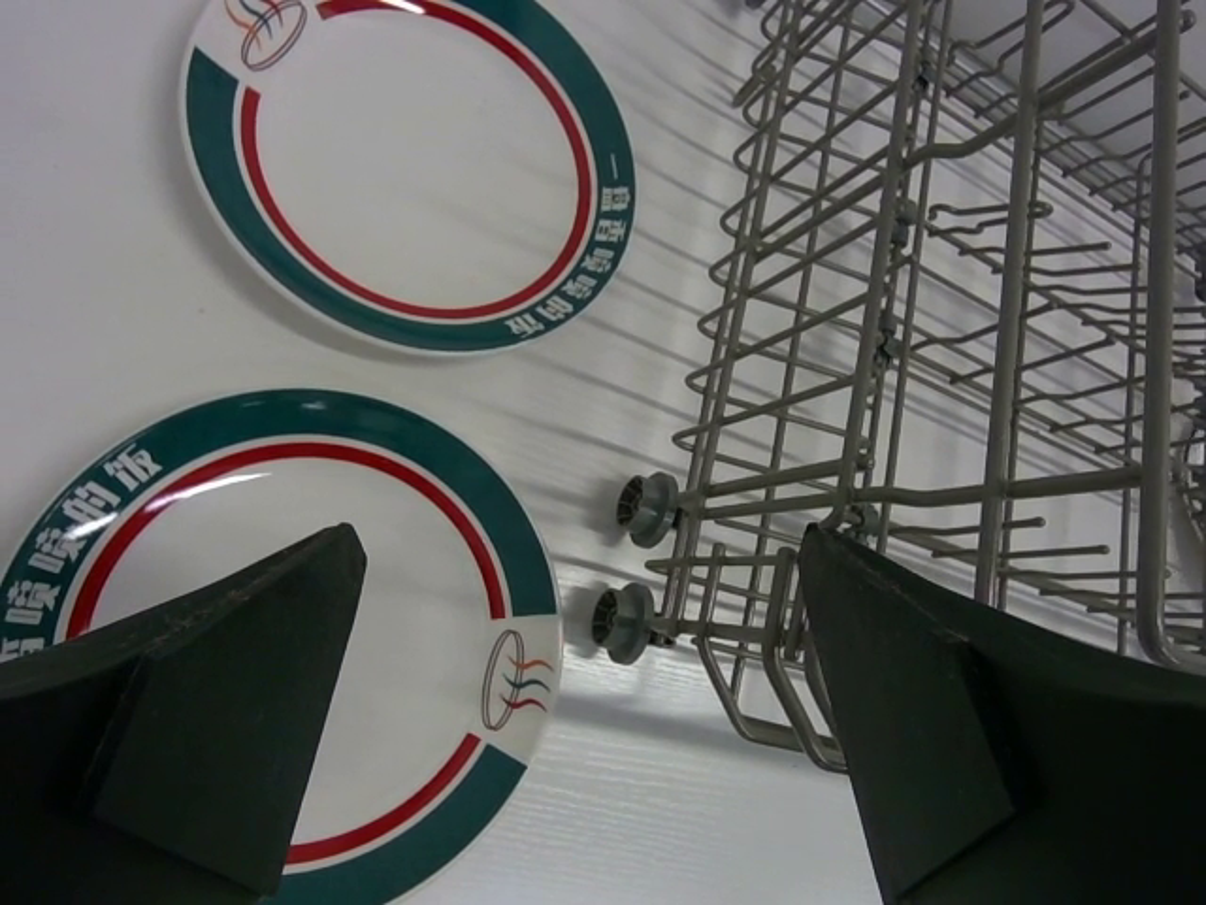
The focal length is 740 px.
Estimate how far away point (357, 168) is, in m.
0.328
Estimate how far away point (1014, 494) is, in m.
0.177
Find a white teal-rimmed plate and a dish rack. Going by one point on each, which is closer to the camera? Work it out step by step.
White teal-rimmed plate: pixel (417, 161), depth ≈ 34.1 cm
Dish rack: pixel (961, 278), depth ≈ 48.9 cm
Depths: 34.1 < 48.9
Closer to the camera: white teal-rimmed plate
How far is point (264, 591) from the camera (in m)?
0.110
